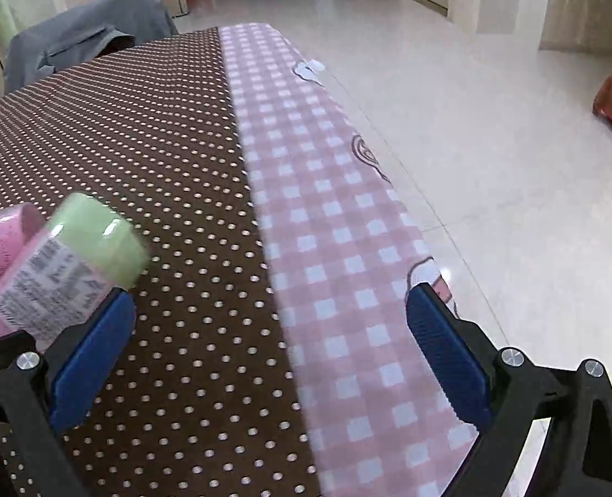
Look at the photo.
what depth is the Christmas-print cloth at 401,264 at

I don't see the Christmas-print cloth anywhere in the frame.

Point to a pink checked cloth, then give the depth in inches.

340,239, 8.5 in

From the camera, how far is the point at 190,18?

The distance from the camera to the point at 190,18 is 102.2 in.

